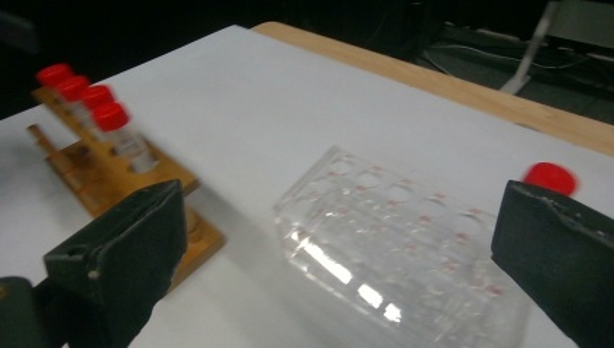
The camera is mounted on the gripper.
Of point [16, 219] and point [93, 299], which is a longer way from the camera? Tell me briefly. The more distant is point [16, 219].
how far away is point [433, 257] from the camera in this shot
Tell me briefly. I'd estimate 18.6 centimetres.
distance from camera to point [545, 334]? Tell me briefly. It's roughly 21.5 centimetres from the lens.
